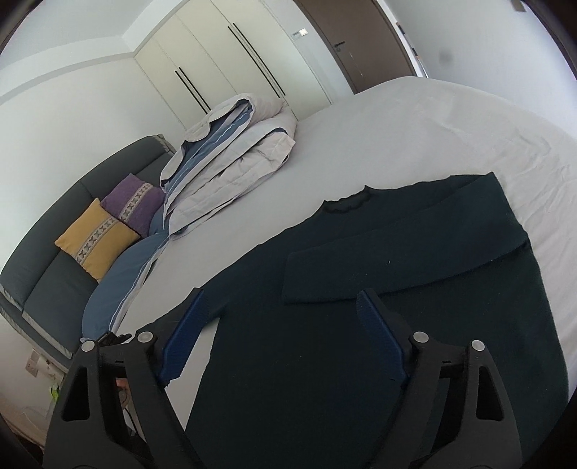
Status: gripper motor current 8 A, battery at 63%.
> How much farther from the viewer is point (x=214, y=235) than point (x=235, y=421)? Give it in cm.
51.2
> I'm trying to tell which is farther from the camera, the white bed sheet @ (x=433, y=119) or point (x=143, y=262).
point (x=143, y=262)
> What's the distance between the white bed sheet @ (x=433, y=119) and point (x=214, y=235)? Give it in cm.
82.7
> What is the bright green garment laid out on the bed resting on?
It's dark navy, not green; a white sheet.
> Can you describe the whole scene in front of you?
I'm looking at a bedroom, with a dark long-sleeved garment spread out on a bed with a pale sheet. Cushions and a folded striped quilt lie towards the padded headboard, and there are cream wardrobe doors and a brown door beyond. The black fingers of my gripper show at the bottom of the view.
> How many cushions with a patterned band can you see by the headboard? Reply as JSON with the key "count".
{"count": 2}
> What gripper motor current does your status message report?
The gripper motor current is 8 A.
